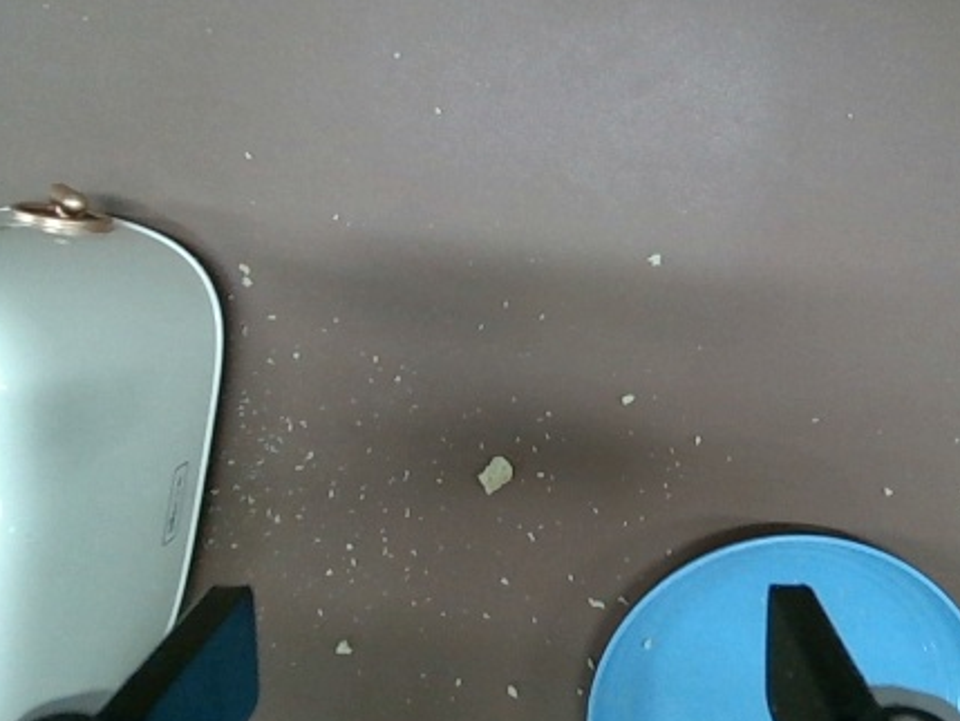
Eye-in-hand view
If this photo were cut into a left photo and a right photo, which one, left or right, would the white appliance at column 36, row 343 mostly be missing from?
Right
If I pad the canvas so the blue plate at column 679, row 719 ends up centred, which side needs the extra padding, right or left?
Right
